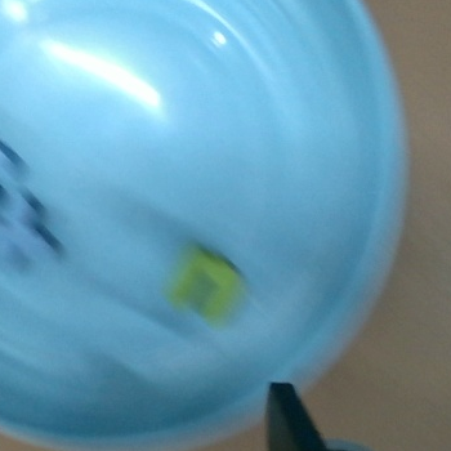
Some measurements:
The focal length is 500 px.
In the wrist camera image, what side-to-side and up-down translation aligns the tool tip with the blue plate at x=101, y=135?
1.2 centimeters left, 9.3 centimeters up
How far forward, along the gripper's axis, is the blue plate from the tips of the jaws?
2.6 centimeters
